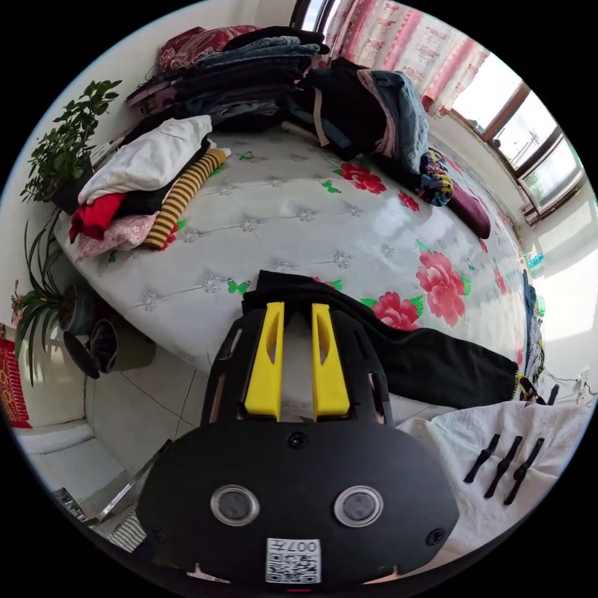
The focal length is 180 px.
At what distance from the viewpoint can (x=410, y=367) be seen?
0.306 metres

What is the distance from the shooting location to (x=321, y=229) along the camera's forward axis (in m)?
0.357

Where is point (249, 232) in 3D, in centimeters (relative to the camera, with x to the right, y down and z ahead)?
(-10.3, -14.3, 32.9)

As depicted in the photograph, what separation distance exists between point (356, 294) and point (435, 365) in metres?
0.249

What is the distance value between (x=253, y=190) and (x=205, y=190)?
4.86 inches

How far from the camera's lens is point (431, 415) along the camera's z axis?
278 mm

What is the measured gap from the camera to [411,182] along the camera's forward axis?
0.446 meters

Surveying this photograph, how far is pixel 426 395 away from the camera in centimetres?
28.4

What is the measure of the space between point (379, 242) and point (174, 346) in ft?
1.579

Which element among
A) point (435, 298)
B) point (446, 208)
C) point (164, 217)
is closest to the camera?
point (164, 217)

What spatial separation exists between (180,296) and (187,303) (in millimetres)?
21

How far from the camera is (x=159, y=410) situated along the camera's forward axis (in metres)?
0.855

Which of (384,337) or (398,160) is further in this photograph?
(398,160)

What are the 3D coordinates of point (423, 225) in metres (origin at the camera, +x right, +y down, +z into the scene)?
(0.384, -0.244, 0.435)

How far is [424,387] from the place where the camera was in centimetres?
28.8

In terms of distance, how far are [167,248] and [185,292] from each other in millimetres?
116

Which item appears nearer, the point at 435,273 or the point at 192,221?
the point at 192,221

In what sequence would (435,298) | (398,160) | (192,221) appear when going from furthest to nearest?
(398,160) → (435,298) → (192,221)

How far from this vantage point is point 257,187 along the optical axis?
36.5 centimetres

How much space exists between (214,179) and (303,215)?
10.20 inches

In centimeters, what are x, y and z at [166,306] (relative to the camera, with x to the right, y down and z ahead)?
(-23.9, 0.6, 25.9)

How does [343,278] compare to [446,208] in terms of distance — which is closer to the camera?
[343,278]

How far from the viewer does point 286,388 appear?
26.5cm
